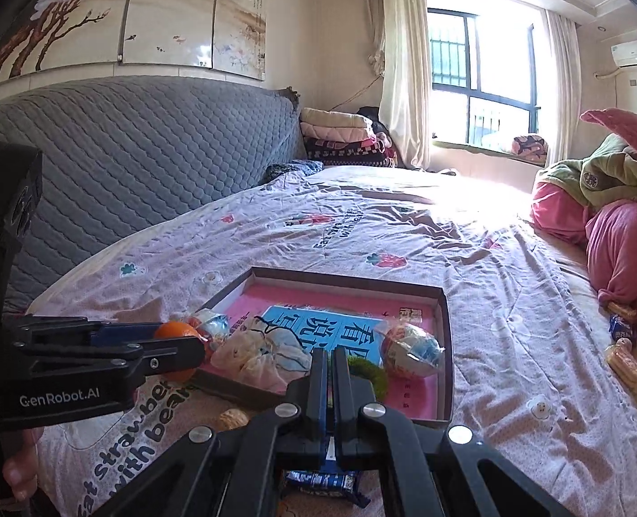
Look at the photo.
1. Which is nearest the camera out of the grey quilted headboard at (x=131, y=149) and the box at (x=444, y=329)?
The box sits closer.
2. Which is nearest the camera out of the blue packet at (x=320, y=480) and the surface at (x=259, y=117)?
The blue packet at (x=320, y=480) sits closer.
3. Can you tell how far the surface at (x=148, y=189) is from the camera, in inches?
The surface at (x=148, y=189) sits about 30.6 in away.
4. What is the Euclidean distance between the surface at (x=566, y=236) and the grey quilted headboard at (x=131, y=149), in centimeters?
Looks like 140.2 cm.
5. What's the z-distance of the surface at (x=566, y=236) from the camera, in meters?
0.597 m, roughly.
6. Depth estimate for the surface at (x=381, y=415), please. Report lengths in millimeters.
Roughly 71 mm from the viewpoint.
